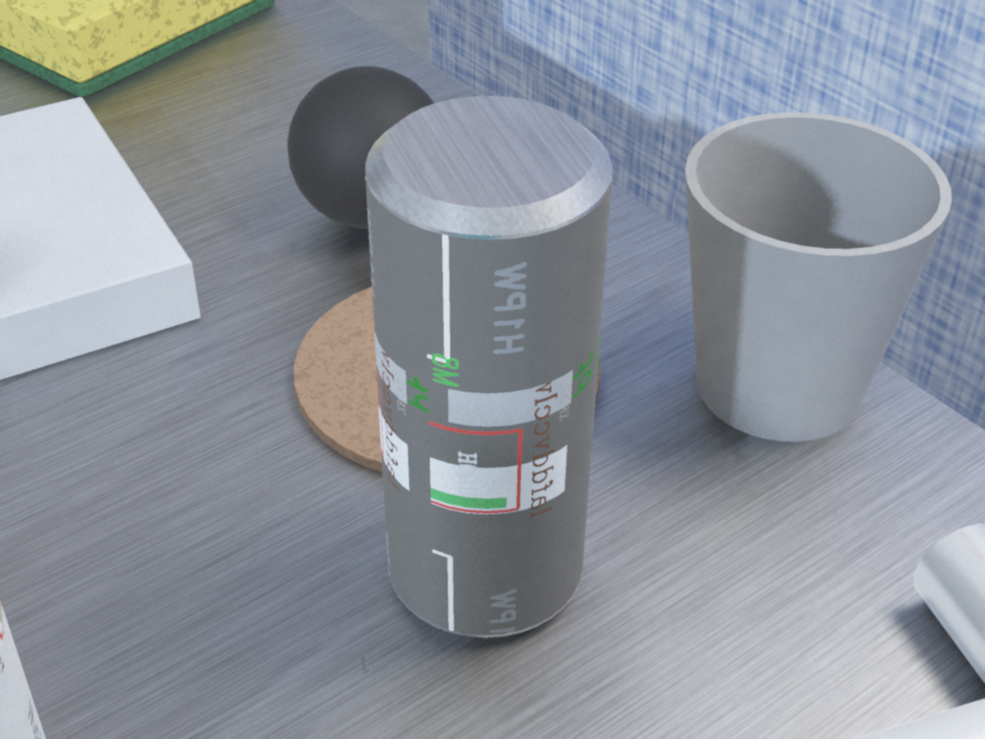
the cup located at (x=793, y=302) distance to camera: 15.2 inches
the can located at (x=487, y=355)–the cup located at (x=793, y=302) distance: 4.6 inches
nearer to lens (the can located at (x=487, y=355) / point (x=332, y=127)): the can located at (x=487, y=355)
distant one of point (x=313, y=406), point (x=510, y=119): point (x=313, y=406)
